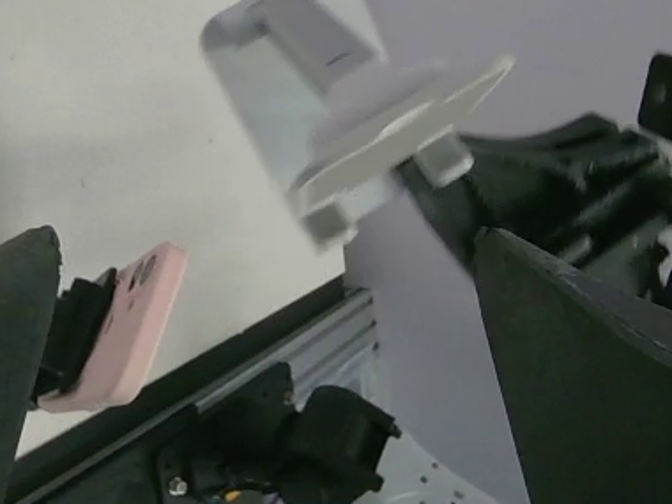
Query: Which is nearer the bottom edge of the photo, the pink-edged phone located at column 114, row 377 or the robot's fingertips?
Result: the pink-edged phone located at column 114, row 377
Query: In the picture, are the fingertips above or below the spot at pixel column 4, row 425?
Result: above
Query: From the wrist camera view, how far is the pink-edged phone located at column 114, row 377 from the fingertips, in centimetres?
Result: 17.8 centimeters
